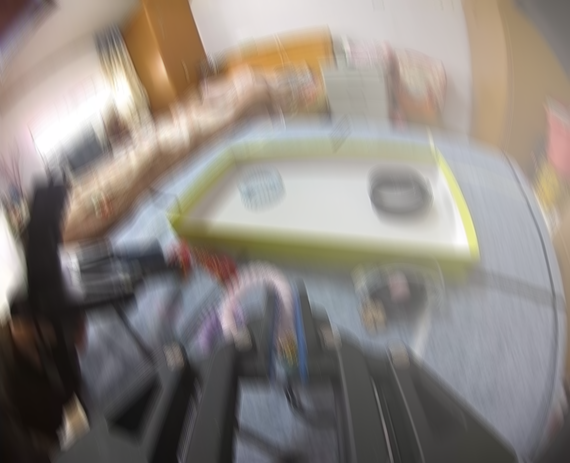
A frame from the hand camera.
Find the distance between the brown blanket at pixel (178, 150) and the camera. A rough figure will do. Roughly 68 cm.
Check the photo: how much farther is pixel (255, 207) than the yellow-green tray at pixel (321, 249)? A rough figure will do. Roughly 9 cm.
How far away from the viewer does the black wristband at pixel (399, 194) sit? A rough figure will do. Roughly 20 cm.
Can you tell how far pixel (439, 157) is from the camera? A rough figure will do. Roughly 19 cm.
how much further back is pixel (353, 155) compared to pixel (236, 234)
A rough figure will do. Roughly 6 cm.
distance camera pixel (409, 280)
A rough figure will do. Roughly 13 cm.
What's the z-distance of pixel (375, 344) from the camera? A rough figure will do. Roughly 12 cm.
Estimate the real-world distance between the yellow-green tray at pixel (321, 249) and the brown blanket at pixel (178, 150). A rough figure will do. Roughly 74 cm.
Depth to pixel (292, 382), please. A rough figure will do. Roughly 11 cm.
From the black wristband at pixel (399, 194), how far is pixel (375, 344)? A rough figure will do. Roughly 15 cm.
